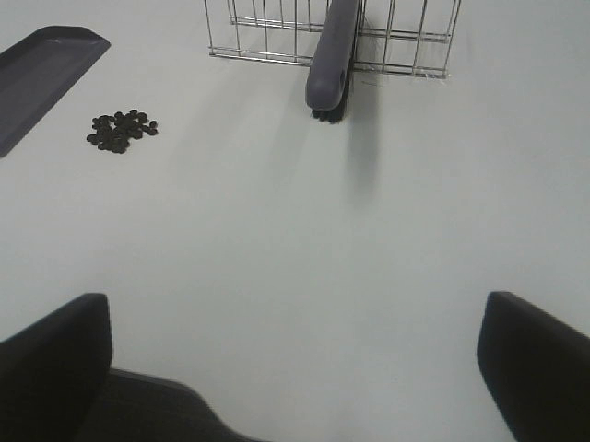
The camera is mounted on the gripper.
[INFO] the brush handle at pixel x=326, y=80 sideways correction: right: 2.8 centimetres
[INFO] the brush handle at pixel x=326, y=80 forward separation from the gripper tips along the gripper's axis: 25.0 centimetres
